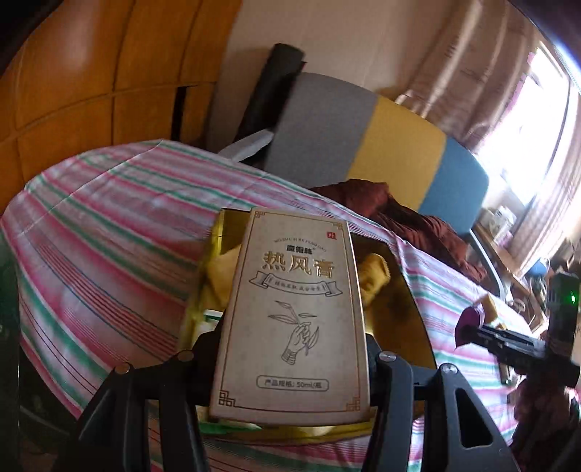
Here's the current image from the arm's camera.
<question>Estimate the distance from the camera to the spot at pixel (x=384, y=202).</question>
<answer>The camera is 63.0 centimetres from the spot at pixel (x=384, y=202).</answer>
<question>Next, the distance between the spot at pixel (x=439, y=259) and the spot at pixel (x=169, y=135).</question>
<answer>It's about 125.2 centimetres.</answer>
<question>Judging by depth only, is the spot at pixel (x=282, y=391) nearer to the viewer than the spot at pixel (x=405, y=314)?</question>
<answer>Yep</answer>
<question>Along the viewing direction, how far away is the spot at pixel (x=169, y=135)?</question>
<answer>About 88.8 centimetres.</answer>
<question>Is it the case that the spot at pixel (x=184, y=219) is closer to the camera than the spot at pixel (x=439, y=259)?</question>
<answer>Yep</answer>
<question>What's the z-distance of the spot at pixel (x=307, y=230) from the camera?</question>
<answer>Roughly 11.5 centimetres.</answer>
<question>Based on this photo, what's the distance between the spot at pixel (x=405, y=314) and the spot at pixel (x=282, y=391)?</question>
<answer>Somewhere around 27.8 centimetres.</answer>
<question>Between the spot at pixel (x=184, y=219) and the spot at pixel (x=384, y=202), what's the distance?</question>
<answer>About 56.4 centimetres apart.</answer>
